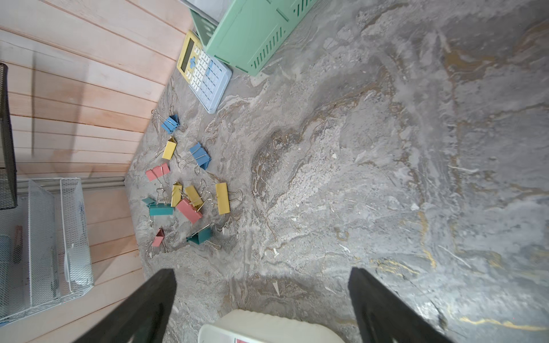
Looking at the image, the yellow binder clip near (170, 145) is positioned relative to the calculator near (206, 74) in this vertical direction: down.
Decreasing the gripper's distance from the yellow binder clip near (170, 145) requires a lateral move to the left.
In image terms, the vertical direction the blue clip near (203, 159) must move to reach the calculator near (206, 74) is up.
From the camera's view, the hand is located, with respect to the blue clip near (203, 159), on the right.
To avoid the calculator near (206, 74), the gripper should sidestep right.
